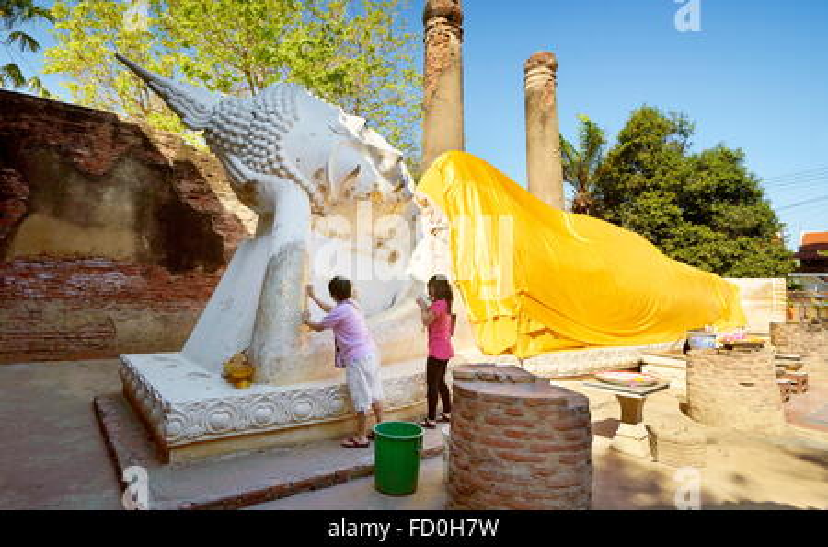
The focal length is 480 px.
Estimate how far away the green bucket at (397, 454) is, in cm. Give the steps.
Endpoints: (399, 420), (393, 496)
Physical span: about 38.4 cm
Span in pixels = sqrt((399 - 393)^2 + (496 - 420)^2) = 76 px
Depth = focal length * physical span / span in pixels = 480 * 38.4 / 76 = 242.5 cm
